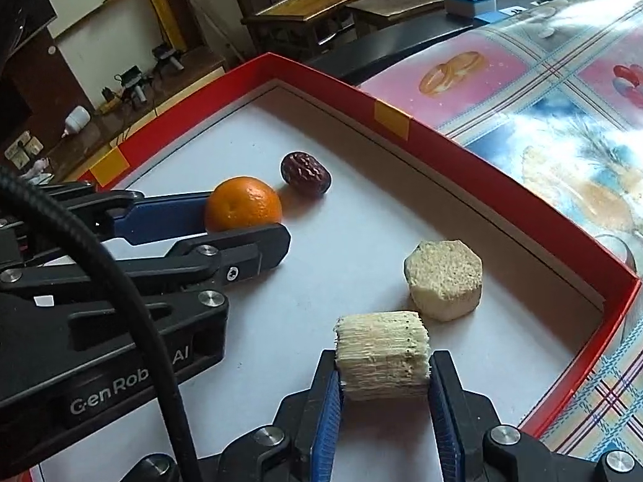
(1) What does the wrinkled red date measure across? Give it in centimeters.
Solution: ~1.7 centimeters.
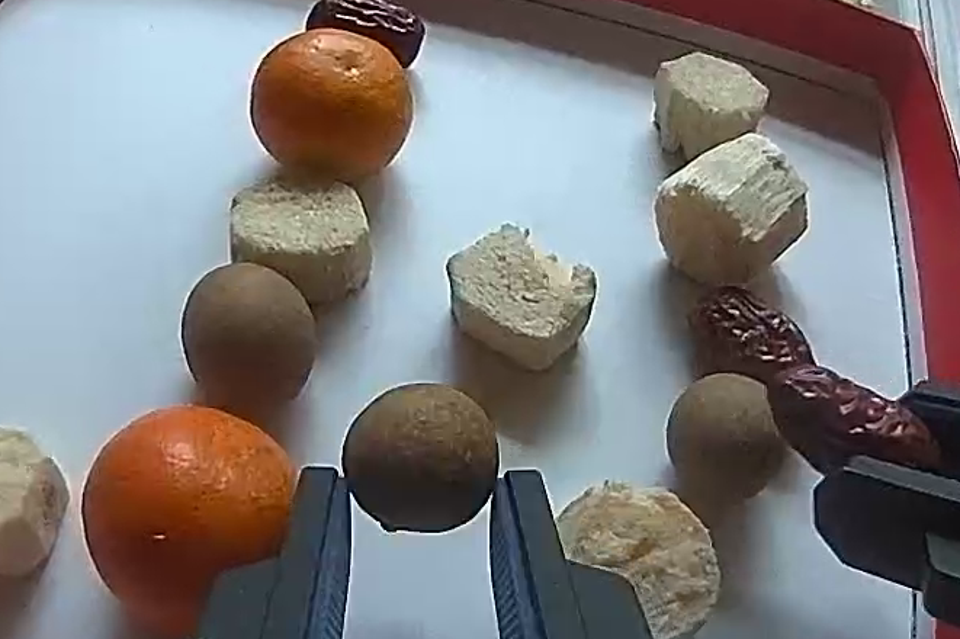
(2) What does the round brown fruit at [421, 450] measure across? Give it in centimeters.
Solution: ~2.1 centimeters.
